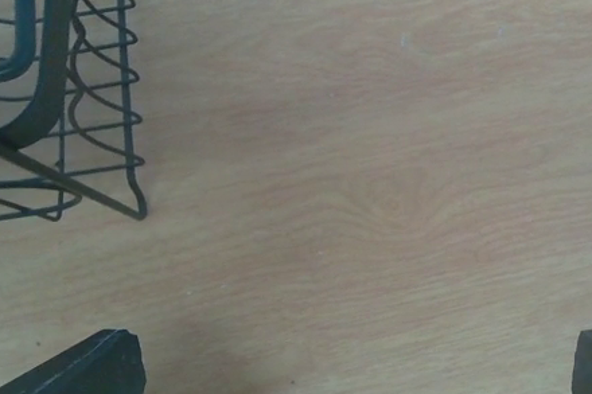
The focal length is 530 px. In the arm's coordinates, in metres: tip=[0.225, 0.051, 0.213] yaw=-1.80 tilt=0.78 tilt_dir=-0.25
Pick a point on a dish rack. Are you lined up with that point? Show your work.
Dish rack: pixel (31, 124)
Going straight down, the gripper lands at: (352, 358)
Gap right in the picture: about -0.101 m
Gap up in the picture: about 0.069 m
Picture right, in the arm's axes = (cos(yaw), sin(yaw)) = (cos(-1.80), sin(-1.80)) = (-0.227, -0.974)
Picture up, in the arm's axes = (-sin(yaw), cos(yaw)) = (0.974, -0.227)
Move = gap right * picture right + gap up * picture up = -0.101 * (-0.227, -0.974) + 0.069 * (0.974, -0.227) = (0.090, 0.083) m
Target = tip + move = (0.225, 0.051) + (0.090, 0.083) = (0.315, 0.134) m
Distance to move = sqrt(0.090^2 + 0.083^2) = 0.122 m
Lined up (within 0.02 m)? 0.122 >= 0.02, so no
